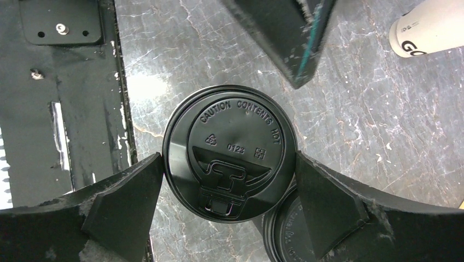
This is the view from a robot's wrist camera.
Question: Can you estimate how wide the black lid at column 229, row 144 actually is? Reply in plain English.
Answer: In reality, the black lid at column 229, row 144 is 8.1 centimetres wide.

Question: What's the range from the camera to the black lid at column 229, row 144? Reply in plain English.
Answer: The black lid at column 229, row 144 is at a depth of 14.1 centimetres.

